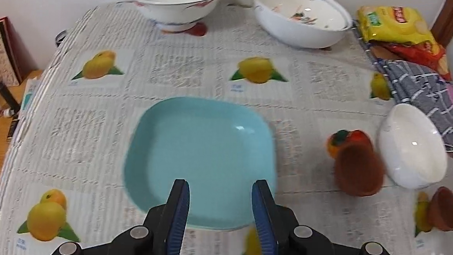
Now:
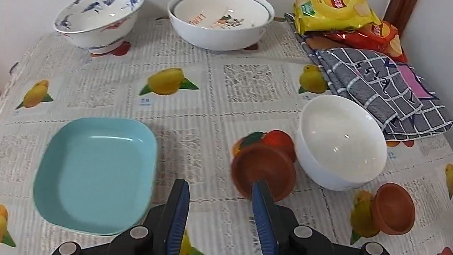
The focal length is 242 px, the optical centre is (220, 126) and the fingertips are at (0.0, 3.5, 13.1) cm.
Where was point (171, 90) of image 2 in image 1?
[262, 79]
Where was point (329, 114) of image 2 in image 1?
[408, 121]
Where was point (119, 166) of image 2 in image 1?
[223, 153]
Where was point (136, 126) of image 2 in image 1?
[245, 111]
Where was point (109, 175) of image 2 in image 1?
[213, 162]
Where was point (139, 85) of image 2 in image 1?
[229, 70]
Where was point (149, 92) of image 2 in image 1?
[240, 78]
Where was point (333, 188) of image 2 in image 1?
[410, 186]
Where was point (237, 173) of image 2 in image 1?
[341, 167]
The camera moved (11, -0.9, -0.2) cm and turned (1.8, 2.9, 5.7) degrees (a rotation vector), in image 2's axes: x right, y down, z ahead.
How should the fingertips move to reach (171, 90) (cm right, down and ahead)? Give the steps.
Match in image 1: (262, 79)
Lens distortion: small
With the camera's turn undone = (262, 79) rotated by (-1.8, -2.9, -5.7) degrees = (245, 84)
Shift in x = 245 − 171 = 74 px
Pixels from centre = 245 − 220 = 25 px
Depth = (focal length × move right − pixels from centre × move ahead) / shift = (242 × 11 − 25 × (-0.2)) / 74 = (2662 − (-5)) / 74 = 2667 / 74 = 36.0 cm
Right of the camera = (x − centre x) × depth / focal length = (171 − 220) × 36.0 / 242 = -7.3 cm
Down from the camera = (y − centre y) × depth / focal length = (90 − 126) × 36.0 / 242 = -5.4 cm
From the fingertips = (right, down, depth) − fingertips = (-7.3, -5.4, 36.0) − (0.0, 3.5, 13.1) = (-7.3, -8.9, 22.9) cm
Is that point where the fingertips would close? no
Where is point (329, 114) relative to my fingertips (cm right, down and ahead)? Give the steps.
Match in image 1: (408, 121)
Lens distortion: too large to triangulate
Depth by eye ≈ 29.3 cm
Right of the camera ≈ 14.3 cm
Down from the camera ≈ -1.5 cm
From the fingertips = (right, down, depth) − fingertips = (14.3, -1.5, 29.3) − (0.0, 3.5, 13.1) = (14.3, -5.0, 16.2) cm
Is that point where the fingertips would close? no
